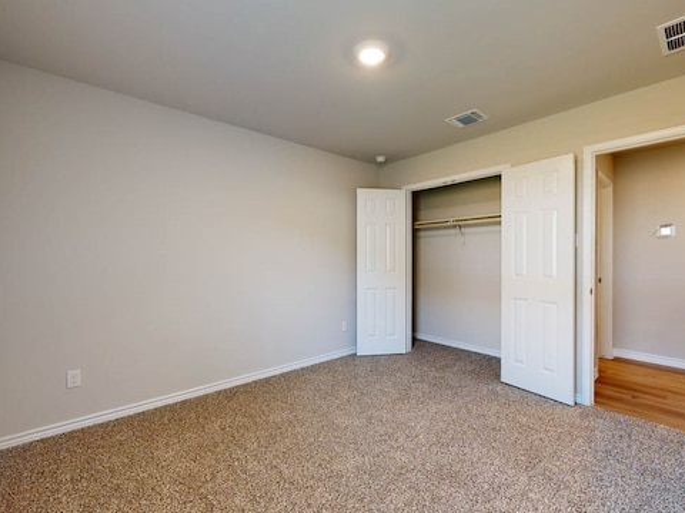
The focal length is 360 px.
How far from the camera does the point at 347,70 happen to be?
239cm

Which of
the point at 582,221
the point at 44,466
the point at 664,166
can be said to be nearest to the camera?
the point at 44,466

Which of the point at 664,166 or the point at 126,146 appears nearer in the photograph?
the point at 126,146

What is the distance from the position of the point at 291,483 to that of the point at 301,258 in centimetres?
236

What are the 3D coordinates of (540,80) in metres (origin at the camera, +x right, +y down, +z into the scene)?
(1.40, -1.25, 2.44)

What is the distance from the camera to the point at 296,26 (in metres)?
1.96

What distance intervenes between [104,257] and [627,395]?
4410 mm

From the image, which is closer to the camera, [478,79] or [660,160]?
[478,79]

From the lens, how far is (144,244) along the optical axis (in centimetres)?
295

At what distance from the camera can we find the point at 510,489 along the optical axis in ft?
5.86

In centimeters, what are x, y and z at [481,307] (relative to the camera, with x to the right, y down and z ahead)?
(171, 62, 424)

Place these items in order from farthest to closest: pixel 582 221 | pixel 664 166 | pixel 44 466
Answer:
pixel 664 166 > pixel 582 221 > pixel 44 466

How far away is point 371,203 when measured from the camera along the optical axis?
4.36 m

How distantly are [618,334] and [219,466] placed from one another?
4.49 meters

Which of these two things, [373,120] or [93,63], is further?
[373,120]

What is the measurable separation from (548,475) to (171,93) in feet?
11.7

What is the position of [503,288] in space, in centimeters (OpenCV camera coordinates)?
(155, 31, 333)

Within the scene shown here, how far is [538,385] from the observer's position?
3.00 meters

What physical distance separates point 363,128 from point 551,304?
234 centimetres

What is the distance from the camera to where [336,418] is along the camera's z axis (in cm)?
267

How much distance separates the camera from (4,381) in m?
2.41

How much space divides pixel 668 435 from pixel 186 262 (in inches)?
150

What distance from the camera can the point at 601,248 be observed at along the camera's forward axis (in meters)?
3.88
